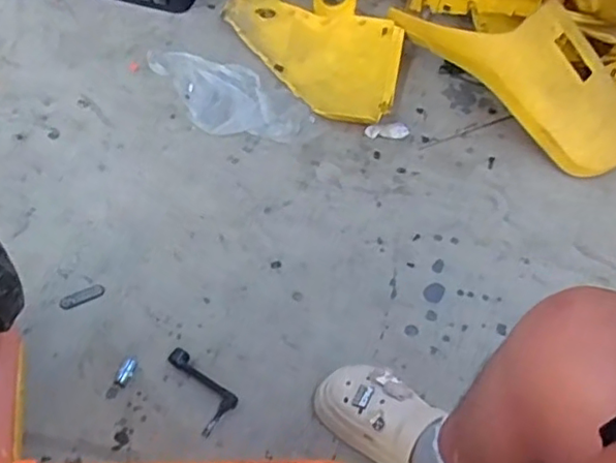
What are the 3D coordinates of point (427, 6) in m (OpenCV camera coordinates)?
(0.288, -0.543, 1.507)

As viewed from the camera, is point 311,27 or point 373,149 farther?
point 311,27

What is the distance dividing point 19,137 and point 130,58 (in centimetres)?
30.2

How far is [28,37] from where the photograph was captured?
1398 mm

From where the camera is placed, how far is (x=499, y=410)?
480 mm

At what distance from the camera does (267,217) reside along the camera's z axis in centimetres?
112.4

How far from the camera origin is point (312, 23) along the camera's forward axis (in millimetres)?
1452

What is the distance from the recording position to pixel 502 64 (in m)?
1.156

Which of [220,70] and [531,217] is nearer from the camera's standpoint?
[531,217]

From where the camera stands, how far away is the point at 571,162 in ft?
4.101

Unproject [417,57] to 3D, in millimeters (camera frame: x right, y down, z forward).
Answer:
(248, -396, 1418)

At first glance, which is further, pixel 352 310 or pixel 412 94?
pixel 412 94

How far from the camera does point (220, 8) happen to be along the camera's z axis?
4.827ft

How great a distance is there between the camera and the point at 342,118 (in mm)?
1289

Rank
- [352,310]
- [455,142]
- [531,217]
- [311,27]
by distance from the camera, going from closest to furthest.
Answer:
1. [352,310]
2. [531,217]
3. [455,142]
4. [311,27]

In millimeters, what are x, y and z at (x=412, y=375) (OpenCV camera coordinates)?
(160, 220, 952)

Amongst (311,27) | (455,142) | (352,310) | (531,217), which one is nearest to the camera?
(352,310)

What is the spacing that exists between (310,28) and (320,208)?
20.58 inches

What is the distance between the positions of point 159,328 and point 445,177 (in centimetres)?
62.3

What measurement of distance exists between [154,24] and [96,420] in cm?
92.9

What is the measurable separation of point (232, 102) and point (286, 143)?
16.4 cm

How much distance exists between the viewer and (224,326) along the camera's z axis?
98.6 centimetres

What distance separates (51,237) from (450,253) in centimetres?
69.1
